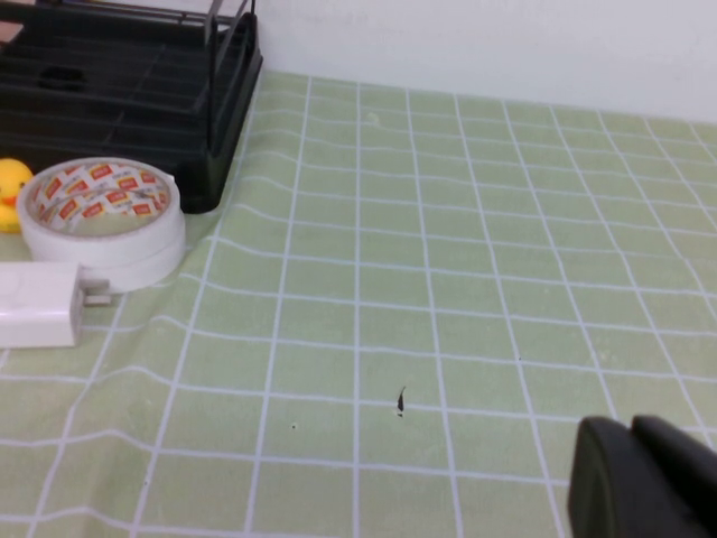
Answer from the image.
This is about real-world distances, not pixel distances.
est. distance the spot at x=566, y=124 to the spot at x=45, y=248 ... 43.9 cm
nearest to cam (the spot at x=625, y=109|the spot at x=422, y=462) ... the spot at x=422, y=462
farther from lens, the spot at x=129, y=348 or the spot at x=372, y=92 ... the spot at x=372, y=92
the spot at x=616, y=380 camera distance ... 37.3 cm
